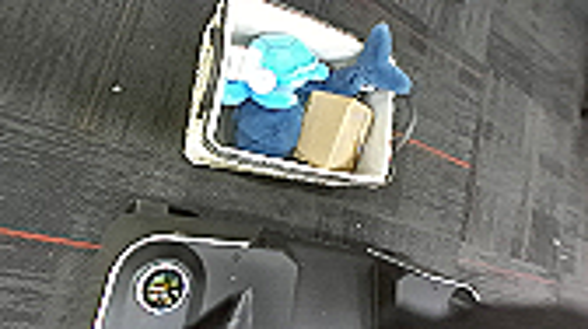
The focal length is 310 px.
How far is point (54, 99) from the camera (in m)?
0.55
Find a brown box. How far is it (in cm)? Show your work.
Pixel: (330, 131)
Opposite edges: (326, 169), (342, 97)
Size in pixels = sqrt((342 - 326)**2 + (169 - 97)**2) = 74 px
True size ~ 13.4 cm
Depth = focal length * true size / size in pixels = 310 * 13.4 / 74 = 56.1 cm
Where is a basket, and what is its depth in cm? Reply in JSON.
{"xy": [208, 113], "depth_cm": 50.6}
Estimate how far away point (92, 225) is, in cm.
56.5
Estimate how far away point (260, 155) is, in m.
0.53
